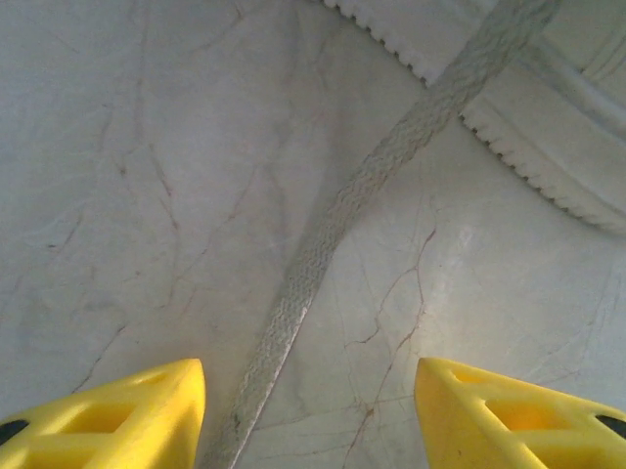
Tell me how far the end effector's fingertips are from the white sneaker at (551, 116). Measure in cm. approx. 8.1 cm
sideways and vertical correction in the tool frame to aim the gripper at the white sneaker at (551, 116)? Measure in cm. right: 5.2 cm; up: 5.9 cm
